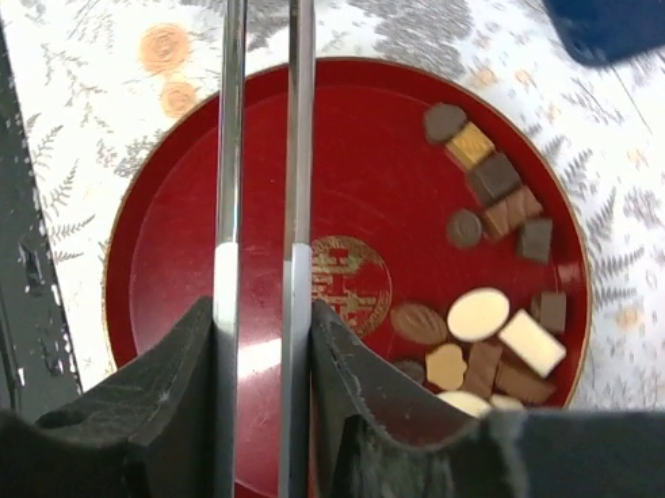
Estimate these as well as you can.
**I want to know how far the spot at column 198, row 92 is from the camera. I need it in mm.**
407 millimeters

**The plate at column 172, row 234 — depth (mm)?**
391 millimeters

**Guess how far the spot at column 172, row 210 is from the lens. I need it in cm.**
39.3 centimeters

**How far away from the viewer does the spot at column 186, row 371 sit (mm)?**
94 millimeters

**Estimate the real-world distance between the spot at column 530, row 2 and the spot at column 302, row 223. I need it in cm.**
36.8 centimeters

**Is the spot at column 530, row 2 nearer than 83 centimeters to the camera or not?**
yes

